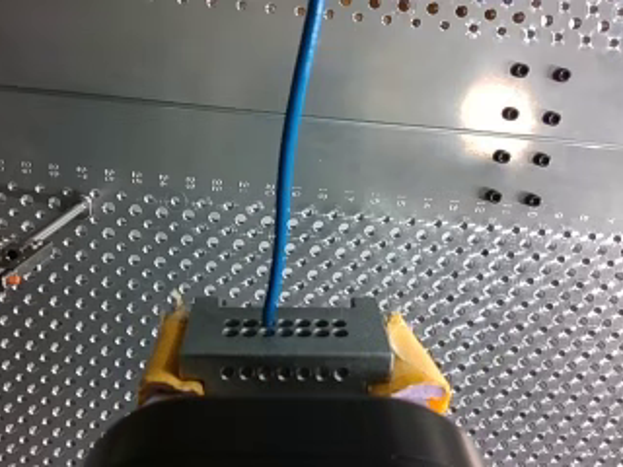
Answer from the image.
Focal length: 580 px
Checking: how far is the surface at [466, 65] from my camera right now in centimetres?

42.4

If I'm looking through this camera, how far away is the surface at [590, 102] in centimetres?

43.7

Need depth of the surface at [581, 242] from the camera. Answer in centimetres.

46.7

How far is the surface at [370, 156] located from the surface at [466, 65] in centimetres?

9.0

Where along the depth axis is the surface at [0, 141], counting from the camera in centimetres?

41.7

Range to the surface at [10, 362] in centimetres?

46.9

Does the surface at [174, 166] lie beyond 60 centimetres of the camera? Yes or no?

No

